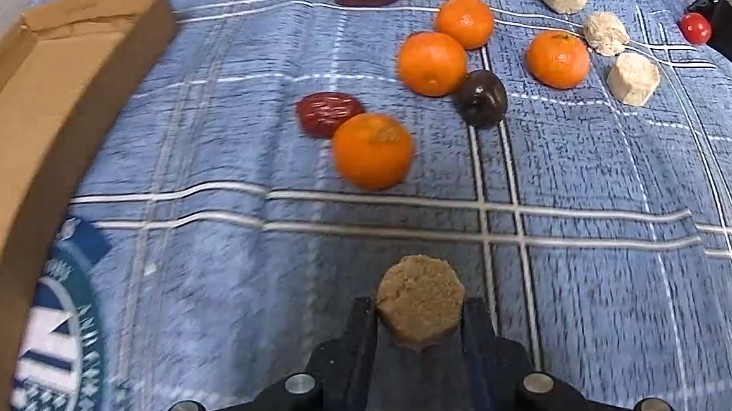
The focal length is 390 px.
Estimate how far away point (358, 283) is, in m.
0.145
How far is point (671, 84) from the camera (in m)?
0.226
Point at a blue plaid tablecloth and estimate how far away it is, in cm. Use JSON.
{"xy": [612, 173], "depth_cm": 18.0}
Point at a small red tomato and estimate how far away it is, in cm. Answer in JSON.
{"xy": [694, 27], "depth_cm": 25.1}
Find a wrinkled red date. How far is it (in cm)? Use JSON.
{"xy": [328, 113], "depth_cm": 16.4}
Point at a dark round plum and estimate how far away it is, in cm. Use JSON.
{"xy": [482, 98], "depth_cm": 17.2}
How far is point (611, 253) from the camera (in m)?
0.160
